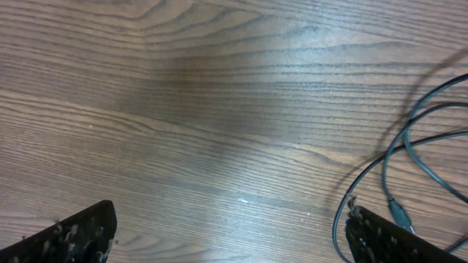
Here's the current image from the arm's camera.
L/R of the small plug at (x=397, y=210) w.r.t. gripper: Right.
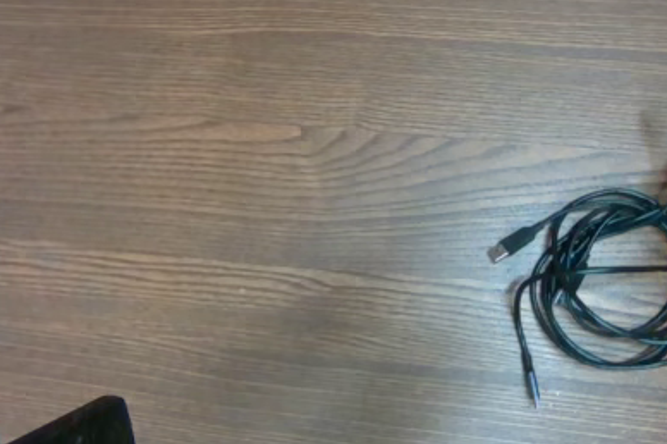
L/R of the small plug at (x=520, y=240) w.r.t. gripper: Right.
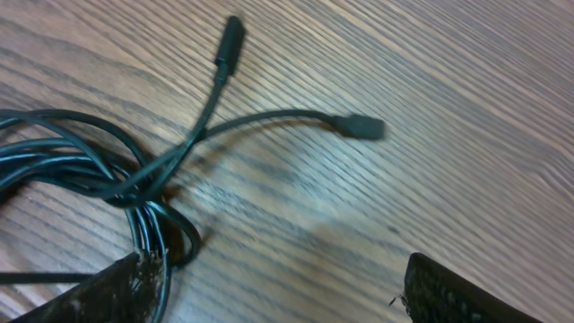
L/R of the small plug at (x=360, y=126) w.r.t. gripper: Right.
